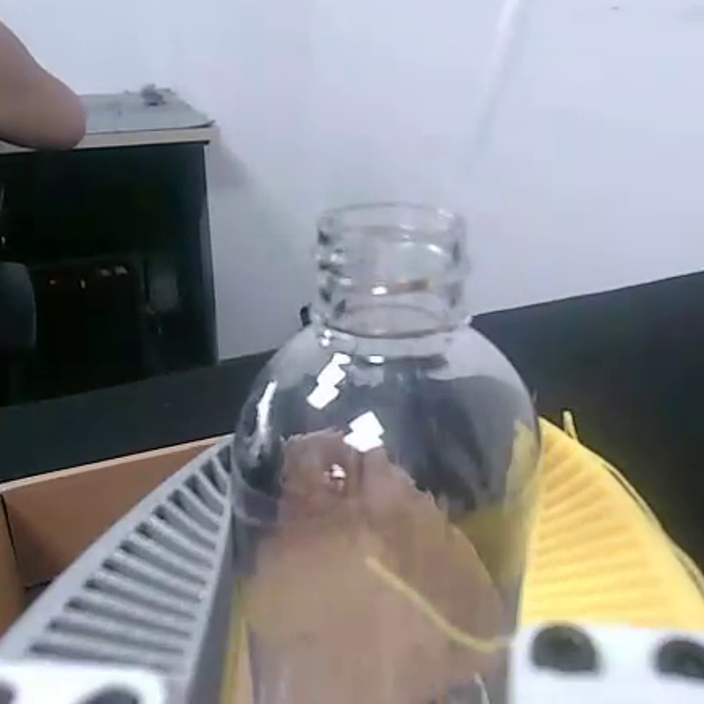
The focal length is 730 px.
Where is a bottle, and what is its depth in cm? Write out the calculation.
Position in the image: (387, 445)
Edge pixels: (233, 453), (538, 453)
Apparent span = 538 - 233 = 305 px
Actual span ≈ 4.2 cm
Distance = focal length · actual span / apparent span = 730 · 4.2 / 305 = 10.1 cm
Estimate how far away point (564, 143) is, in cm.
97.2
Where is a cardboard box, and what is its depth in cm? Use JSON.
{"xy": [46, 517], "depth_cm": 30.6}
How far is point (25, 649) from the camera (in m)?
0.08
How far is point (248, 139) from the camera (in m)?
1.78
